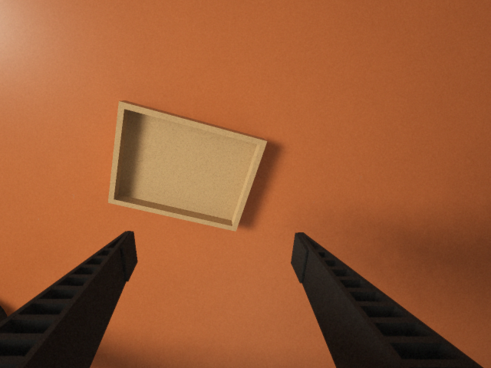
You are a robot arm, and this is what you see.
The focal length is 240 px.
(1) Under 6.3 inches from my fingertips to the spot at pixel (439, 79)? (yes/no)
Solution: No.
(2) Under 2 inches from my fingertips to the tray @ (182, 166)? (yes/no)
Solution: No.
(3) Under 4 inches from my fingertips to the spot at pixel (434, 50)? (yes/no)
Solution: No.
